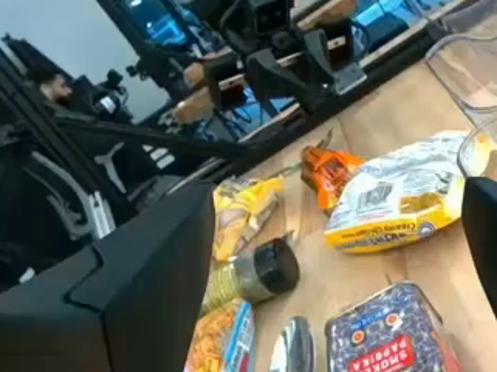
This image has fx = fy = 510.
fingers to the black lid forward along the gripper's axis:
27.2 cm
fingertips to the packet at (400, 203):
28.9 cm
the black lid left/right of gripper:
Left
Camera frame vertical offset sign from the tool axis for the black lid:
Down
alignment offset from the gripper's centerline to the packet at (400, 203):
Right: 6.4 cm, down: 14.0 cm
